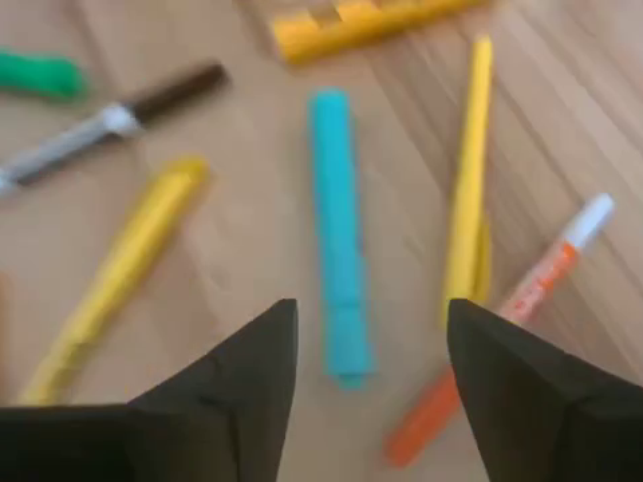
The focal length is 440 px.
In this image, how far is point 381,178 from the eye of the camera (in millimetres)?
190

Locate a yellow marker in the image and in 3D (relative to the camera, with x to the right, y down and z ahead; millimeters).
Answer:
[469, 174], at (62, -28, 181)

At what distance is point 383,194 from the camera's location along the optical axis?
0.618ft

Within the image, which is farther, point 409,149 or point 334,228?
point 409,149

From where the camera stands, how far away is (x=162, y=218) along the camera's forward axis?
18.2 cm

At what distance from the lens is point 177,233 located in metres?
0.187

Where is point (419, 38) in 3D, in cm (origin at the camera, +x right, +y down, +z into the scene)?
(4.8, -9.9, 21.1)

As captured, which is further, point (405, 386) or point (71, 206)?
point (71, 206)

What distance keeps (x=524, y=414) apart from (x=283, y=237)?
128 millimetres

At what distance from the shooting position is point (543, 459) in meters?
0.065

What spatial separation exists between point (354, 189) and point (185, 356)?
0.095 m

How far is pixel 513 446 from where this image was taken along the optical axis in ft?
0.243

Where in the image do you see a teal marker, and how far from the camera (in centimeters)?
[336,234], 17.0 centimeters

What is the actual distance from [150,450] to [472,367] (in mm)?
70

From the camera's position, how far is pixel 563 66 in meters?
0.203

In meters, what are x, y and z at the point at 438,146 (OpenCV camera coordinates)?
(0.053, -0.042, 0.194)

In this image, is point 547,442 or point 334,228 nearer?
point 547,442

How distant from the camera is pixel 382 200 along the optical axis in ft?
0.615
